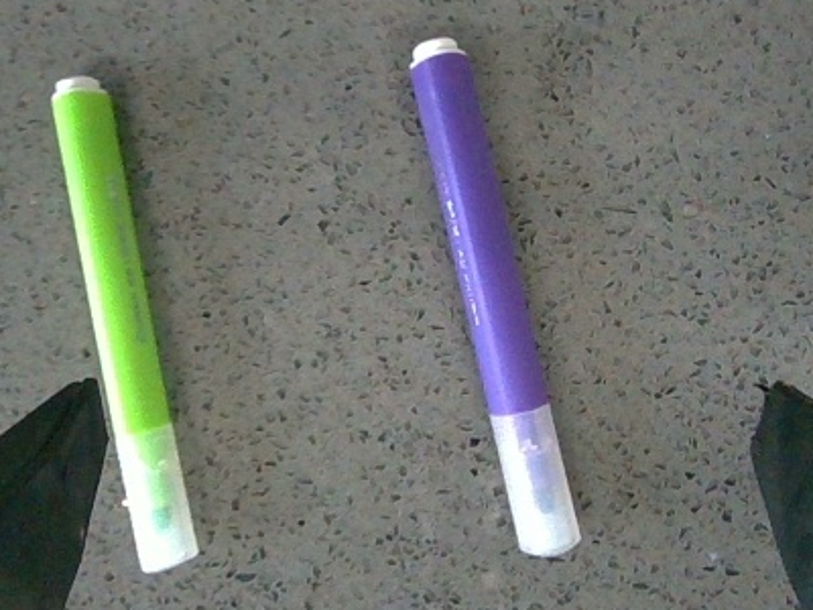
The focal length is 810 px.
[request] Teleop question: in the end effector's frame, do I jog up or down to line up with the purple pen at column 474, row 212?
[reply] down
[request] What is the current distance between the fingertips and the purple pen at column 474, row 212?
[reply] 10.8 cm
